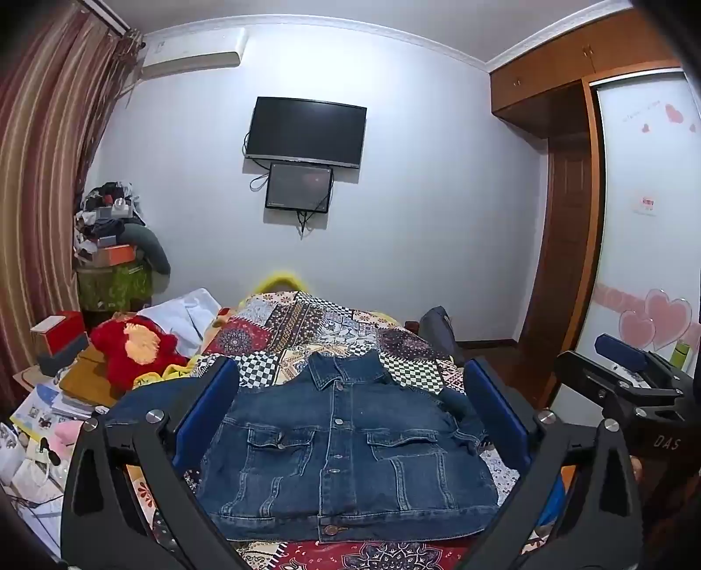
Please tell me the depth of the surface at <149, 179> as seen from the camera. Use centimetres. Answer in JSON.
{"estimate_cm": 142.6}
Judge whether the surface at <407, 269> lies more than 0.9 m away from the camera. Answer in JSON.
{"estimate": true}
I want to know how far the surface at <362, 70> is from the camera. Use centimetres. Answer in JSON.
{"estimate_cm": 150.3}
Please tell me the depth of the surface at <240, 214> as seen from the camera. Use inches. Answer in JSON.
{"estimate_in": 64.2}
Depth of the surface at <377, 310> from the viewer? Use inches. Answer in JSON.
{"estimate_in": 76.7}
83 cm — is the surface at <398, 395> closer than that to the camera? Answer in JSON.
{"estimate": true}
